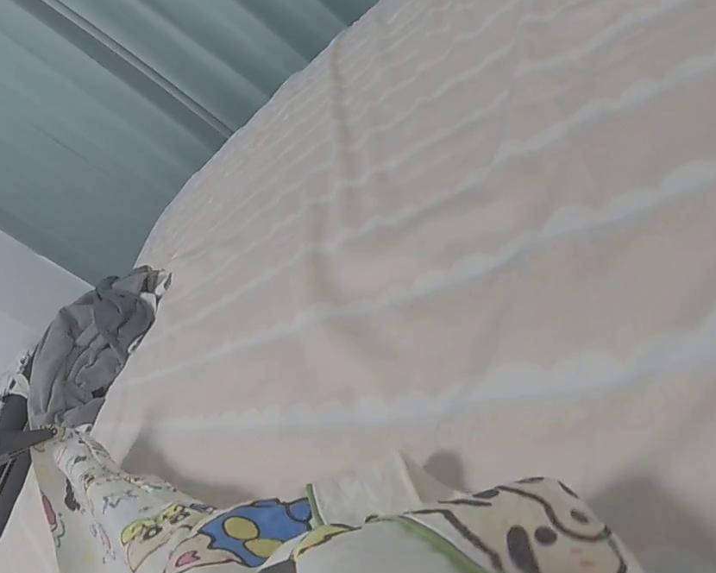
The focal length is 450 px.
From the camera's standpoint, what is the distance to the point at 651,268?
0.536 ft

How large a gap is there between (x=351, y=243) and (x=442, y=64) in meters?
0.22

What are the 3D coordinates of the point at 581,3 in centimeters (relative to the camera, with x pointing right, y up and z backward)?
(17.8, 21.9, -30.4)

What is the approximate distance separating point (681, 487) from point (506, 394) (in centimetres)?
7.8

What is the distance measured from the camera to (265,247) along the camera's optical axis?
493mm

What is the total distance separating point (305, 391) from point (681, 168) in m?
0.24

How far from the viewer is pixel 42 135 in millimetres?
1596

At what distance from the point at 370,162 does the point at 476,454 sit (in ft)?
0.98

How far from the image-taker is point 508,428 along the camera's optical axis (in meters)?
0.17

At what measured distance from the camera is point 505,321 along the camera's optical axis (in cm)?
20.3

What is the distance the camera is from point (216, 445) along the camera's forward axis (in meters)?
0.32

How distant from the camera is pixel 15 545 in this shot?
64.6 cm

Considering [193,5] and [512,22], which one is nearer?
[512,22]

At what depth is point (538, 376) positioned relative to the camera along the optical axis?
174 millimetres

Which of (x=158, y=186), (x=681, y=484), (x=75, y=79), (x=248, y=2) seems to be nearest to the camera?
(x=681, y=484)

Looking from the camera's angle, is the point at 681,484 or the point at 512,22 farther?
the point at 512,22

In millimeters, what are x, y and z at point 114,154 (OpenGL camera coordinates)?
(-993, 569, -1658)

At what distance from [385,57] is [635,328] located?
54.2 centimetres

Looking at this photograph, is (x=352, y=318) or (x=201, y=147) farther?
(x=201, y=147)

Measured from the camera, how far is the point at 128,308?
744 mm

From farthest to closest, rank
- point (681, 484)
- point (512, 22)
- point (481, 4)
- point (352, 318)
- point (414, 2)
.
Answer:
point (414, 2) → point (481, 4) → point (512, 22) → point (352, 318) → point (681, 484)

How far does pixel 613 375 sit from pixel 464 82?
0.978 ft

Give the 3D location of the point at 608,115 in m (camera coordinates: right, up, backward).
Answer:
(0.138, 0.094, -0.226)
